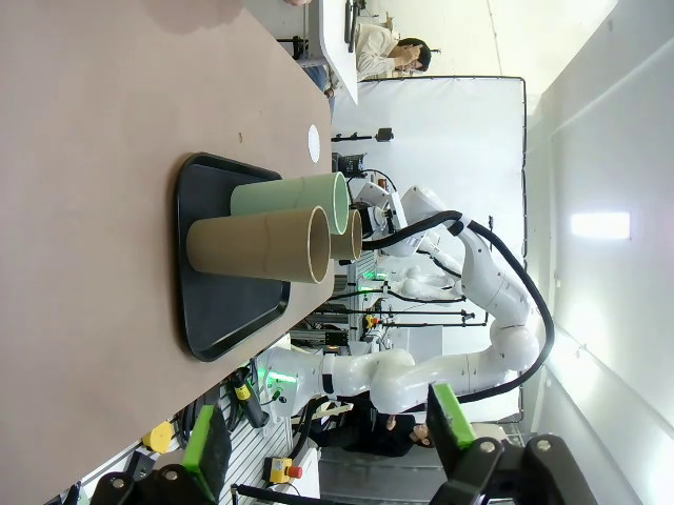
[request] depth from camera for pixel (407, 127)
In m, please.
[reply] 2.87
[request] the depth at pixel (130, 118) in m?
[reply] 0.32
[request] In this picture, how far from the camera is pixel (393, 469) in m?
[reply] 2.85
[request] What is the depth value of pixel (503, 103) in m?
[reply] 2.69
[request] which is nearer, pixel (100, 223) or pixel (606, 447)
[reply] pixel (100, 223)
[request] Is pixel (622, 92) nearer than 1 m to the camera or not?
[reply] no
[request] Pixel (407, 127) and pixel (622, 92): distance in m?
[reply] 1.85
